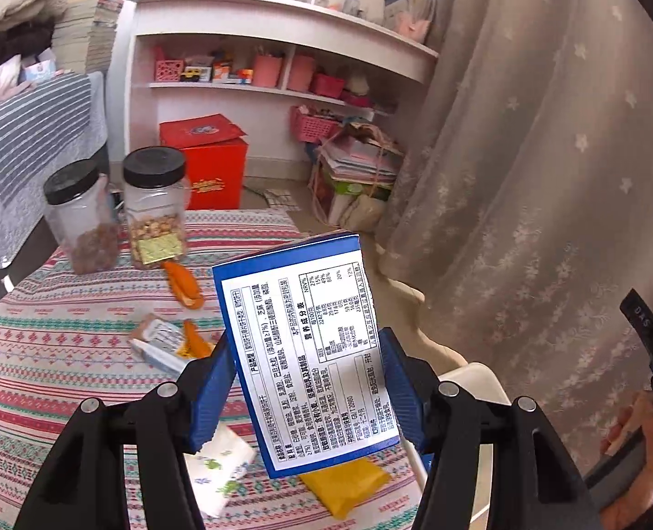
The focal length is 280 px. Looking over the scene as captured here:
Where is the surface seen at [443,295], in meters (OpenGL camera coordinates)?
(0.305, -0.078, -0.685)

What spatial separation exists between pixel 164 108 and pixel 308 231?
31.11 inches

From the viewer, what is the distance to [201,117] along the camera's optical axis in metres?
0.969

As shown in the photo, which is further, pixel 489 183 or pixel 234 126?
pixel 234 126

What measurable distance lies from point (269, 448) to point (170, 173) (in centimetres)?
32.6

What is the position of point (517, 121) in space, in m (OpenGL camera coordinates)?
(0.473, 0.345, -0.506)

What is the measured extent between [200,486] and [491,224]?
0.661 m

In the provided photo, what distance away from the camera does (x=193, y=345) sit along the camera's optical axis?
10.79 inches

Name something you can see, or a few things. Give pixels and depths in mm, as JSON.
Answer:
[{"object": "blue-edged carton", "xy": [308, 365], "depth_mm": 102}]

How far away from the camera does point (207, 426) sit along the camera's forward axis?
69 mm

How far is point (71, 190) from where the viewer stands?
9.30 inches

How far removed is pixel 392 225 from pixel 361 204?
5.46 inches

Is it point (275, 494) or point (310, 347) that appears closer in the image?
point (310, 347)

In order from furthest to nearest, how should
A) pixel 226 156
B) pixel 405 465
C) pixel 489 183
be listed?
pixel 226 156, pixel 489 183, pixel 405 465

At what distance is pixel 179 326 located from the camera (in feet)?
1.082

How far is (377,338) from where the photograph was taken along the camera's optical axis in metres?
0.110

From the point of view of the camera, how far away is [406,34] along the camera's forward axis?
590 millimetres

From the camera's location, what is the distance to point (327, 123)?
1009mm
